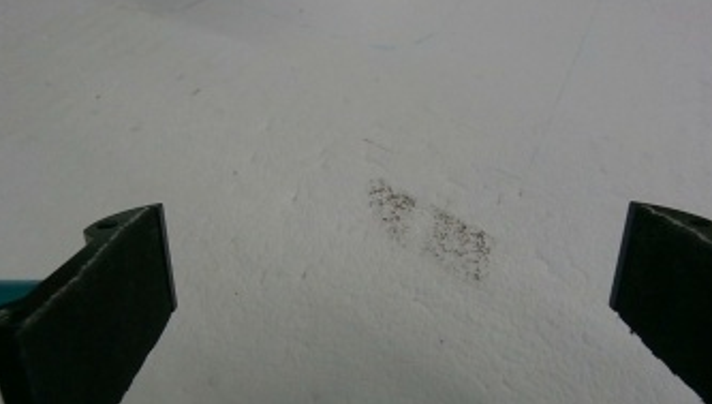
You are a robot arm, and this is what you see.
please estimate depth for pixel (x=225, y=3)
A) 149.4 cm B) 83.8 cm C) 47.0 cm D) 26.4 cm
D)
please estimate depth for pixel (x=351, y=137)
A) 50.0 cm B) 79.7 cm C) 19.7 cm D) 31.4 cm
C)
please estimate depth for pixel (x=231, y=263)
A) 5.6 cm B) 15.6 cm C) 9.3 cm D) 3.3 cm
B)
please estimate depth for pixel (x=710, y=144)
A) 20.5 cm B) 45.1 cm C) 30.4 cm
A)
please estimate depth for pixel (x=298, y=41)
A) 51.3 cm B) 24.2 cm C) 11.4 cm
B)
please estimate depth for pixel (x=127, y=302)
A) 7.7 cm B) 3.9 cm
A)
